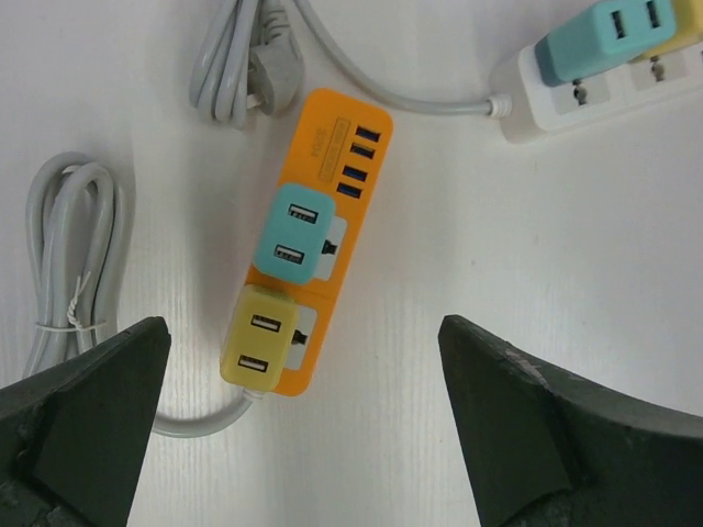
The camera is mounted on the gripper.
If you swept your eyes down from the top edge of the picture, which of the yellow plug located at 265,318 or the teal plug located at 621,27 would you come to first? Answer: the teal plug
Which way in the image would the yellow plug located at 265,318 need to slide to cover the teal plug located at 621,27, right or left? Answer: right
Were the teal plug located at 621,27 exchanged with an item placed at the very middle of the picture, in which direction, right or left, would the item be carried? Answer: right
